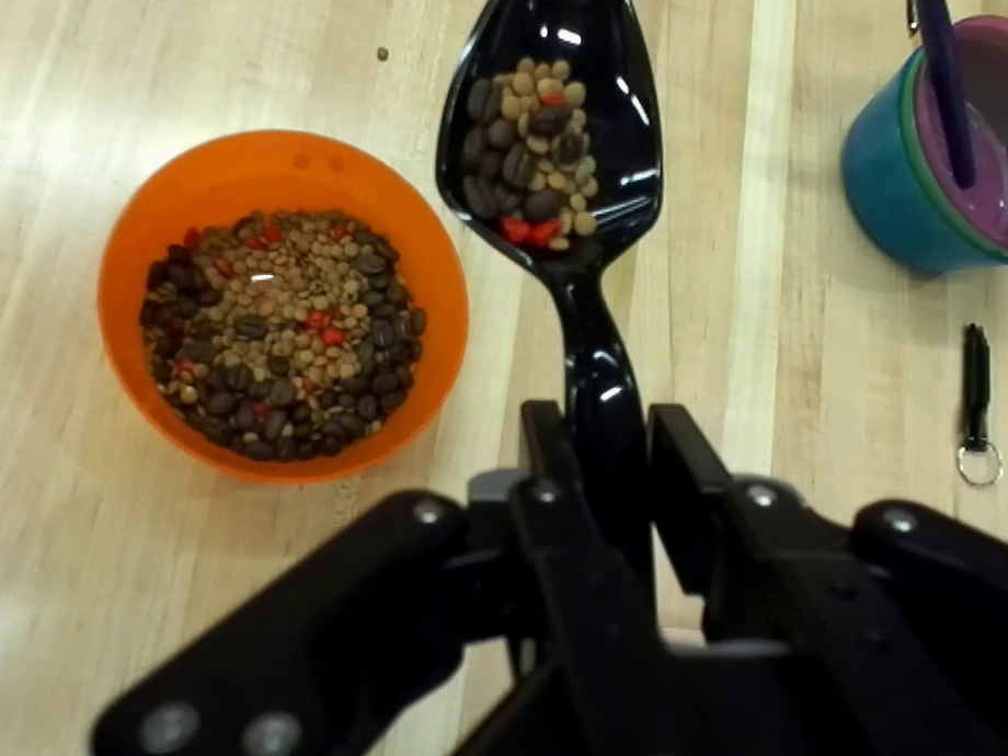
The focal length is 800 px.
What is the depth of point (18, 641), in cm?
25.9
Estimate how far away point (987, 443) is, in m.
0.413
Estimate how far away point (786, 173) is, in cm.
40.7
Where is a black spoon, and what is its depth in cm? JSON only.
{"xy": [554, 18], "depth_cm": 16.8}
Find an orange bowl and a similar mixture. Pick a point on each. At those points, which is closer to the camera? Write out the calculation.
Orange bowl: at (267, 171), depth ≈ 28.6 cm
Similar mixture: at (530, 185), depth ≈ 17.1 cm
Comparison: 17.1 < 28.6
Answer: similar mixture
